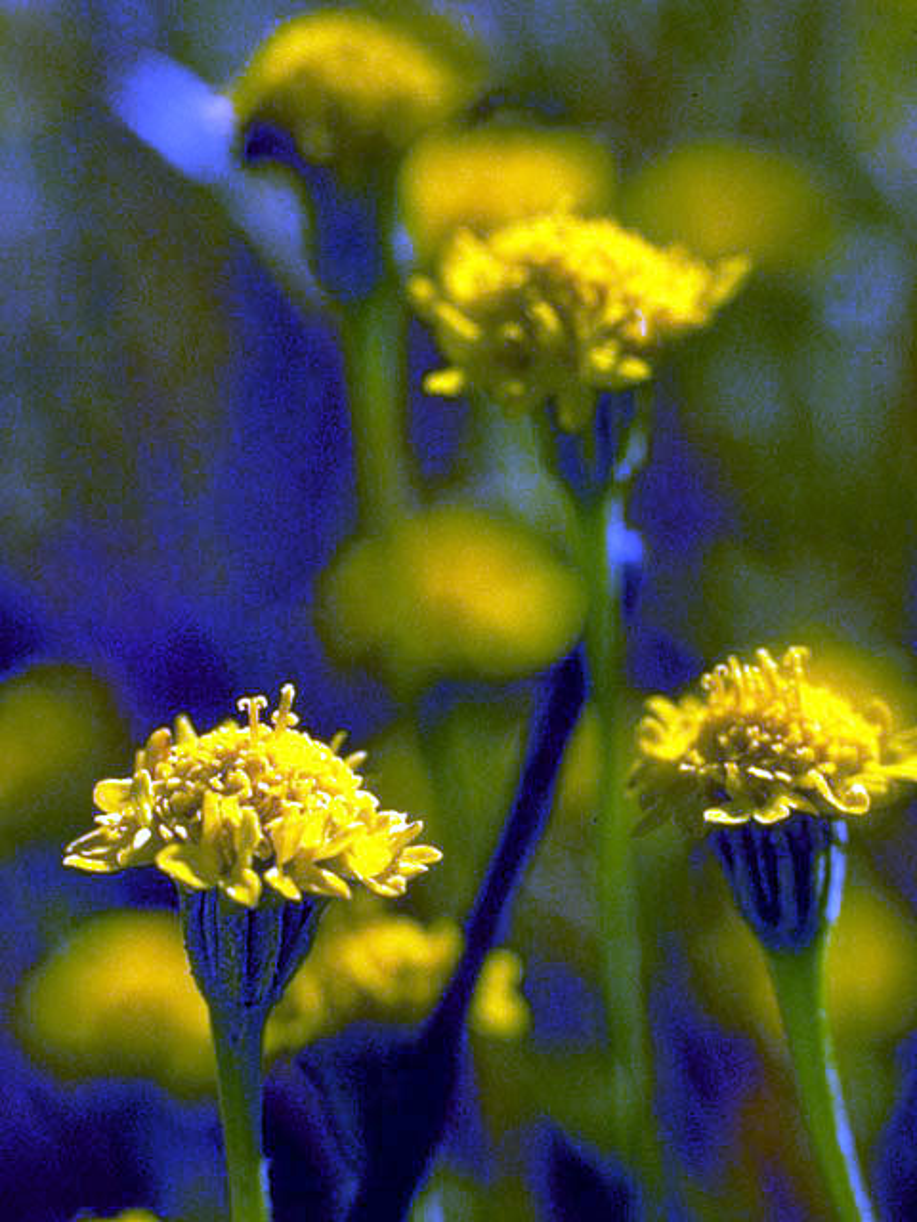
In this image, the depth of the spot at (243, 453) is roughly 6.6 inches.
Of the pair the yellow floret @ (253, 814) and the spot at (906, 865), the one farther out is the spot at (906, 865).
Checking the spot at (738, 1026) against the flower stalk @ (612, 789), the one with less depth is the flower stalk @ (612, 789).
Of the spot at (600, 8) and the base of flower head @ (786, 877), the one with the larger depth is the spot at (600, 8).
